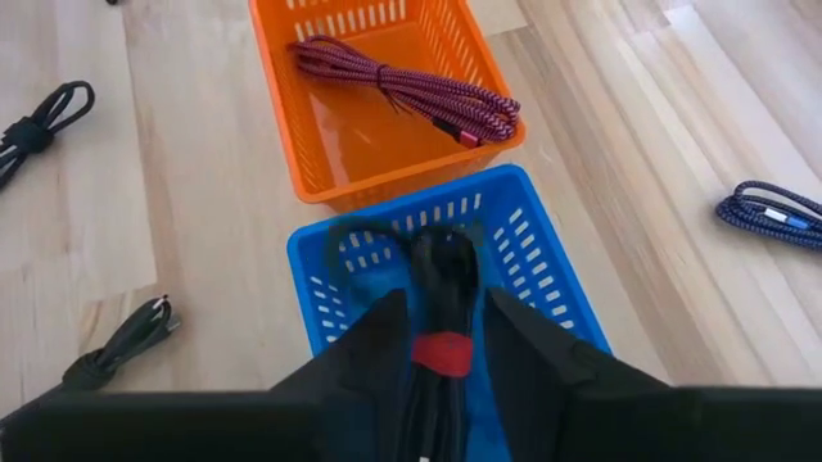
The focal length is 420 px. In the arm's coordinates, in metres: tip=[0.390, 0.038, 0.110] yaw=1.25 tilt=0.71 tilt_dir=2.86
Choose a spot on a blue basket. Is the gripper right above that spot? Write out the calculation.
Blue basket: pixel (489, 200)
Spot straight below the gripper: (436, 339)
Offset right in the image ≈ 0.027 m
Offset up in the image ≈ 0.067 m
Image right, in the arm's axes = (cos(yaw), sin(yaw)) = (cos(1.25), sin(1.25)) = (0.315, 0.949)
Image up, in the arm's axes = (-sin(yaw), cos(yaw)) = (-0.949, 0.315)
Move = offset right × image right + offset up × image up = 0.027 × (0.315, 0.949) + 0.067 × (-0.949, 0.315) = (-0.055, 0.047) m
Target = tip + move = (0.390, 0.038) + (-0.055, 0.047) = (0.335, 0.085) m
Distance to move = √((-0.055)² + 0.047²) = 0.072 m
Lined up (within 0.02 m)? 0.072 ≥ 0.02, so no
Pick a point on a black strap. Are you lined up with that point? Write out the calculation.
Black strap: pixel (30, 134)
Spot straight below the gripper: (436, 339)
Offset right in the image ≈ -0.246 m
Offset up in the image ≈ 0.122 m
Image right, in the arm's axes = (cos(yaw), sin(yaw)) = (cos(1.25), sin(1.25)) = (0.315, 0.949)
Image up, in the arm's axes = (-sin(yaw), cos(yaw)) = (-0.949, 0.315)
Move = offset right × image right + offset up × image up = -0.246 × (0.315, 0.949) + 0.122 × (-0.949, 0.315) = (-0.193, -0.195) m
Target = tip + move = (0.390, 0.038) + (-0.193, -0.195) = (0.197, -0.157) m
Distance to move = √((-0.193)² + (-0.195)²) = 0.274 m
Lined up (within 0.02 m)? 0.274 ≥ 0.02, so no
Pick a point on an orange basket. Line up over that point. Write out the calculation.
Orange basket: pixel (369, 153)
Spot straight below the gripper: (436, 339)
Offset right in the image ≈ -0.039 m
Offset up in the image ≈ 0.115 m
Image right, in the arm's axes = (cos(yaw), sin(yaw)) = (cos(1.25), sin(1.25)) = (0.315, 0.949)
Image up, in the arm's axes = (-sin(yaw), cos(yaw)) = (-0.949, 0.315)
Move = offset right × image right + offset up × image up = -0.039 × (0.315, 0.949) + 0.115 × (-0.949, 0.315) = (-0.121, -0.001) m
Target = tip + move = (0.390, 0.038) + (-0.121, -0.001) = (0.269, 0.037) m
Distance to move = √((-0.121)² + (-0.001)²) = 0.121 m
Already lined up (within 0.02 m)? 0.121 ≥ 0.02, so no
